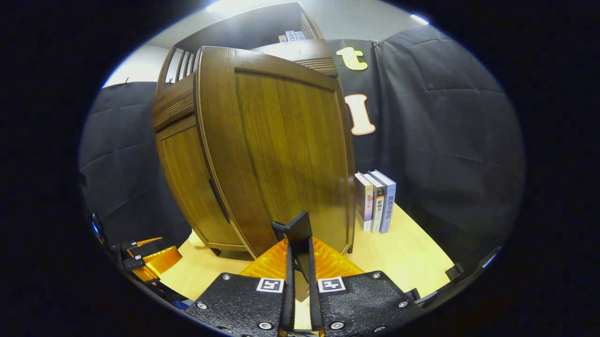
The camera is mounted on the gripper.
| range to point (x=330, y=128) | 10.3 inches. |
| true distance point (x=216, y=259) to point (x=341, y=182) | 23.3 inches. |
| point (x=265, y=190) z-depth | 6.0 inches. |
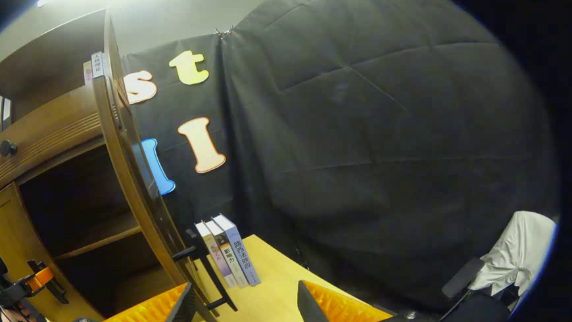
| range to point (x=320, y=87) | 27.2 inches. |
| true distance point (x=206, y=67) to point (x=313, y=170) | 36.8 inches. |
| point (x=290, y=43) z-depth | 29.1 inches. |
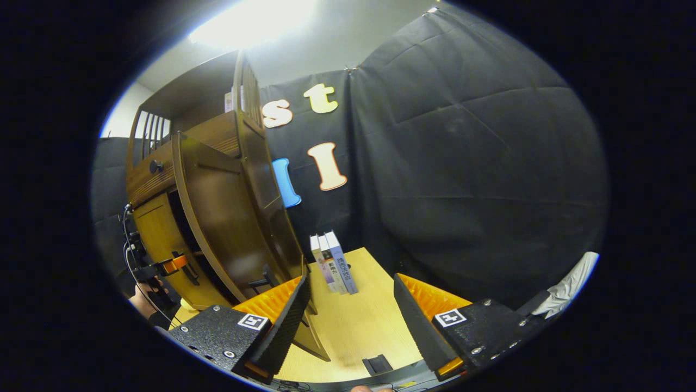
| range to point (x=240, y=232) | 9.0 inches. |
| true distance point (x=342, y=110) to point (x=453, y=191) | 35.8 inches. |
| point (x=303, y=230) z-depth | 39.8 inches. |
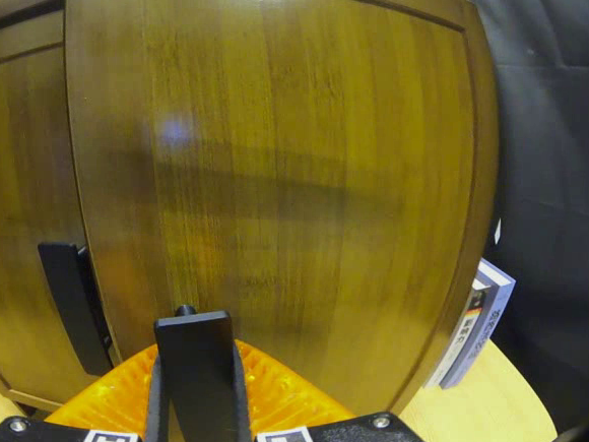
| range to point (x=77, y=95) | 3.7 inches. |
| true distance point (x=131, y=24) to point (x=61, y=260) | 5.3 inches. |
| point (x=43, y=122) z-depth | 4.5 inches. |
